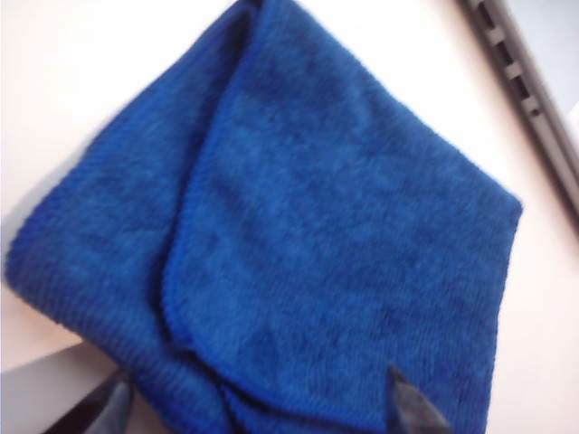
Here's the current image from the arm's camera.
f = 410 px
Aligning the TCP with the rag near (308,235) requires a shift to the right.
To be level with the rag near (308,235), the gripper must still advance 62 mm.
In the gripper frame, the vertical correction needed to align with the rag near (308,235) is 2 mm up.
